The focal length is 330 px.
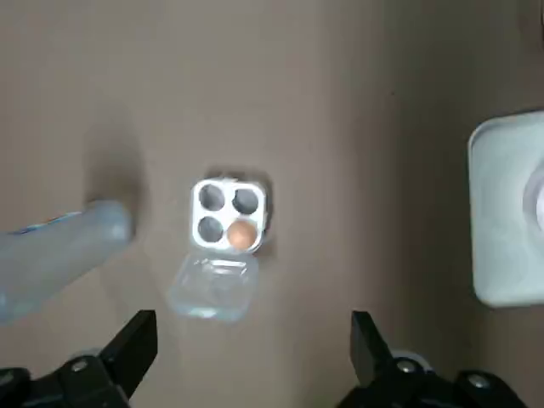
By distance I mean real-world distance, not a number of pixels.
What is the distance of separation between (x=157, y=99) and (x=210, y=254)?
24.1 centimetres

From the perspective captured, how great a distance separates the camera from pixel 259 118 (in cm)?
46.5

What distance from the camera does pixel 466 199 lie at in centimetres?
46.3

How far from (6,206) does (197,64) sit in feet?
1.28

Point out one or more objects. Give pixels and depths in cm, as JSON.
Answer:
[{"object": "egg carton", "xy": [225, 217], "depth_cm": 47.2}]

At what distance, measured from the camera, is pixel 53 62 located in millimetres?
473

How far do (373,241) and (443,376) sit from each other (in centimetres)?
25.8

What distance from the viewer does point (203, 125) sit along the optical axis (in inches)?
18.66

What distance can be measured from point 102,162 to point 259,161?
0.24 metres

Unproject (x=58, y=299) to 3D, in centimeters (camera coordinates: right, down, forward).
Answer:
(-36.8, 15.6, 55.9)

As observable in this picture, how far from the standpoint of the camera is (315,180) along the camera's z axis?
0.48 meters

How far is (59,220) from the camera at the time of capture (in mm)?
407

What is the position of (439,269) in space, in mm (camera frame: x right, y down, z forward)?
(247, 90, 488)

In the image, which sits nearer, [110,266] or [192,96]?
[192,96]

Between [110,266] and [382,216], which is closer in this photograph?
[382,216]

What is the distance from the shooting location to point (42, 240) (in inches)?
14.18

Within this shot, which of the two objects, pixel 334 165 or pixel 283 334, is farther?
pixel 283 334

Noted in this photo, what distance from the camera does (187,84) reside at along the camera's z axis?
46.3 cm
